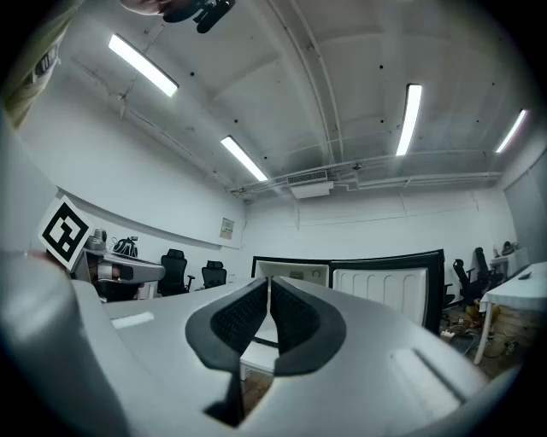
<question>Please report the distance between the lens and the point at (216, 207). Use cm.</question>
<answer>approx. 325.5 cm</answer>
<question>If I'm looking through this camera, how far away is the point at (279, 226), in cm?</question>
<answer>approx. 355.1 cm</answer>
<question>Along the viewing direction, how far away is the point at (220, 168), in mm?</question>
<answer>approx. 3004 mm</answer>
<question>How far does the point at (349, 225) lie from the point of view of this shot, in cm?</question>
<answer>approx. 267.8 cm</answer>
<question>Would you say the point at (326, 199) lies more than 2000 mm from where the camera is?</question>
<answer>yes</answer>
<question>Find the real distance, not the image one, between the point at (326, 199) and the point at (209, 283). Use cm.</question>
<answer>approx. 321.3 cm</answer>
